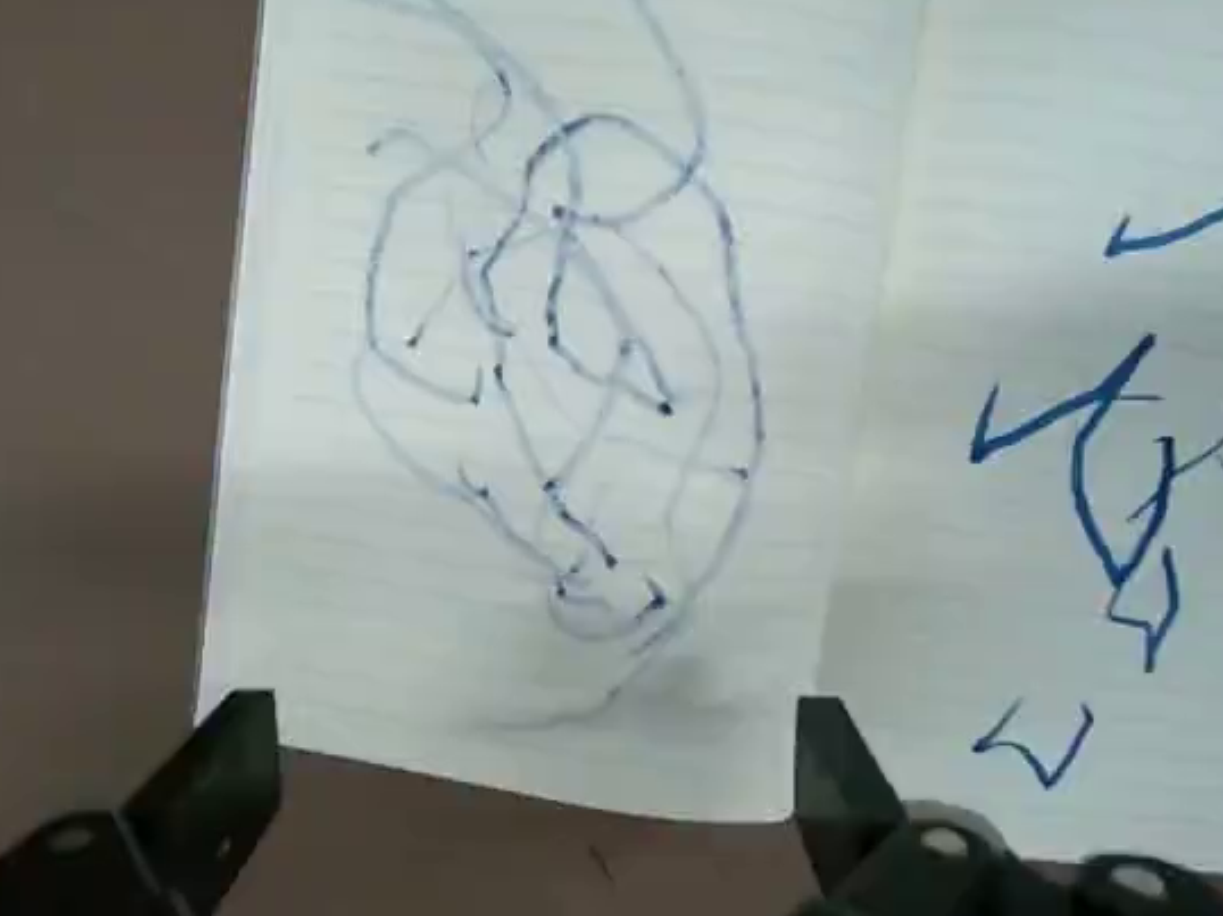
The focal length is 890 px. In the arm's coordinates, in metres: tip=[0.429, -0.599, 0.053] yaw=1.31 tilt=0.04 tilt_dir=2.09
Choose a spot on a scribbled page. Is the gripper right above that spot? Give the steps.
Scribbled page: pixel (1071, 653)
Going straight down, the gripper lands at: (549, 625)
Gap right in the image ≈ 0.118 m
Gap up in the image ≈ -0.007 m
Image right, in the arm's axes = (cos(yaw), sin(yaw)) = (cos(1.31), sin(1.31)) = (0.258, 0.966)
Image up, in the arm's axes = (-sin(yaw), cos(yaw)) = (-0.966, 0.258)
Move = gap right × image right + gap up × image up = 0.118 × (0.258, 0.966) + (-0.007) × (-0.966, 0.258) = (0.037, 0.112) m
New position = tip + move = (0.429, -0.599) + (0.037, 0.112) = (0.466, -0.487) m
Distance to move = √(0.037² + 0.112²) = 0.118 m
Lined up (within 0.02 m)? 0.118 ≥ 0.02, so no
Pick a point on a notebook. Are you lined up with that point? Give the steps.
Notebook: pixel (774, 267)
Going straight down, the gripper lands at: (549, 625)
Gap right in the image ≈ 0.048 m
Gap up in the image ≈ 0.080 m
Image right, in the arm's axes = (cos(yaw), sin(yaw)) = (cos(1.31), sin(1.31)) = (0.258, 0.966)
Image up, in the arm's axes = (-sin(yaw), cos(yaw)) = (-0.966, 0.258)
Move = gap right × image right + gap up × image up = 0.048 × (0.258, 0.966) + 0.080 × (-0.966, 0.258) = (-0.065, 0.067) m
New position = tip + move = (0.429, -0.599) + (-0.065, 0.067) = (0.364, -0.532) m
Distance to move = √((-0.065)² + 0.067²) = 0.093 m
Lined up (within 0.02 m)? 0.093 ≥ 0.02, so no
